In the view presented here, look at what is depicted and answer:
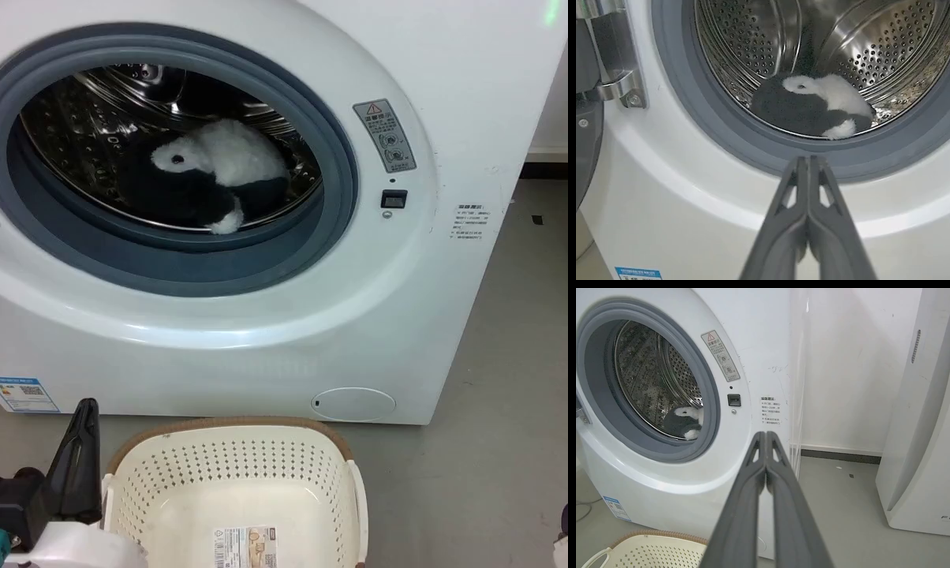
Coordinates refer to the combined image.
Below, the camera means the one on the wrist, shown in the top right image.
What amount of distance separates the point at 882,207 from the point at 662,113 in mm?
288

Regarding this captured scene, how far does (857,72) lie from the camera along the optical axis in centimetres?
66.2

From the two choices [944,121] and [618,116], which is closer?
[944,121]

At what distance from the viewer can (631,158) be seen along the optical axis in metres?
0.39

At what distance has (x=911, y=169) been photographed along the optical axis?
363mm

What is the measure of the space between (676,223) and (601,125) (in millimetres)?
161

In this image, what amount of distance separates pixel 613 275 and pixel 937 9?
73.4 centimetres

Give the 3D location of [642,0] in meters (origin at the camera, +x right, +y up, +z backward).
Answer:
(-0.109, 0.128, -0.313)

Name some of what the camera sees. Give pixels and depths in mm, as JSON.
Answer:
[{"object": "toy", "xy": [815, 106], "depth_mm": 483}]

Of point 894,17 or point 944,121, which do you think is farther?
point 894,17

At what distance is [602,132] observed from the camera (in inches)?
13.88

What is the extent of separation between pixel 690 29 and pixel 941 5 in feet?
1.62

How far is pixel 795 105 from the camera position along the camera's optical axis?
48.3 cm

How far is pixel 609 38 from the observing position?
0.33m

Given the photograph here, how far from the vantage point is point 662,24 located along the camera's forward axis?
12.54 inches

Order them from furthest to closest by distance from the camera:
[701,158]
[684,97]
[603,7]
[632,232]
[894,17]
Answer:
1. [894,17]
2. [632,232]
3. [701,158]
4. [684,97]
5. [603,7]

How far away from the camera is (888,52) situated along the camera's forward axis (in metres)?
0.64

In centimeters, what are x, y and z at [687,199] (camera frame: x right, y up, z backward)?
(-9.2, -7.4, -41.1)
